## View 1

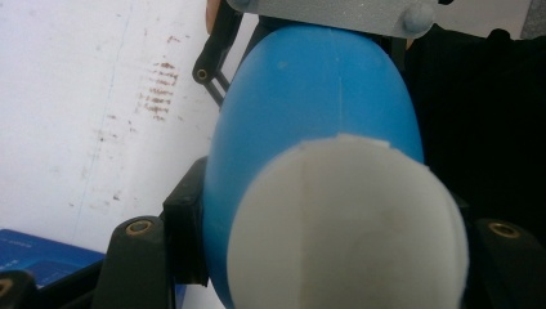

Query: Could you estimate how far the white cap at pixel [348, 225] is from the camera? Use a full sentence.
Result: From the look of it, the white cap at pixel [348, 225] is 60 millimetres from the camera.
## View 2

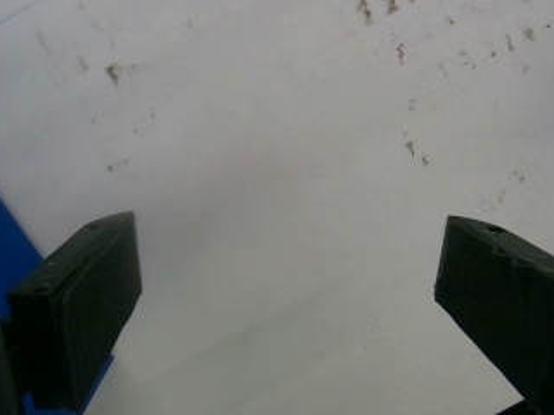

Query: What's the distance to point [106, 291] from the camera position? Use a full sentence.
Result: Relative to the camera, point [106, 291] sits at a depth of 78 millimetres.
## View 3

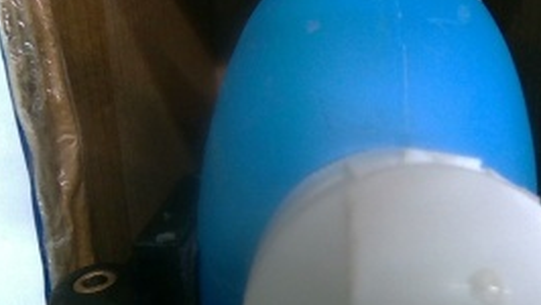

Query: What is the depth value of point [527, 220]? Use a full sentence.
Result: The range from the camera to point [527, 220] is 57 millimetres.
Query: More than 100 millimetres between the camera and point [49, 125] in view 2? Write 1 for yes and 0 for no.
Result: 1
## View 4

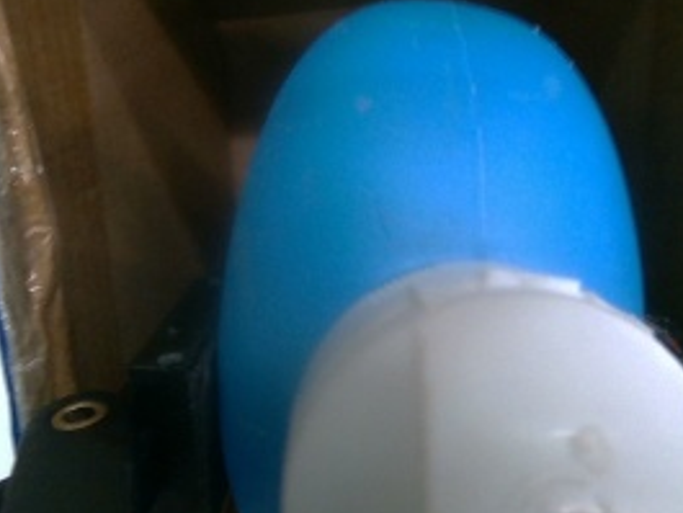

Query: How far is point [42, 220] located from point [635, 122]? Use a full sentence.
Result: distance from point [42, 220] to point [635, 122] is roughly 83 millimetres
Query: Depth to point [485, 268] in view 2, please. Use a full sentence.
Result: The distance between the lens and point [485, 268] in view 2 is 83 millimetres.
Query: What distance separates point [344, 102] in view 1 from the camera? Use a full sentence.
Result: The camera sees point [344, 102] in view 1 at a depth of 76 millimetres.
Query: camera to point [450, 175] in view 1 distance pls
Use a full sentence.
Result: From where the picture was taken, point [450, 175] in view 1 is about 402 millimetres away.
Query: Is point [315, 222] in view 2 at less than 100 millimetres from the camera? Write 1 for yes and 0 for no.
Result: 0
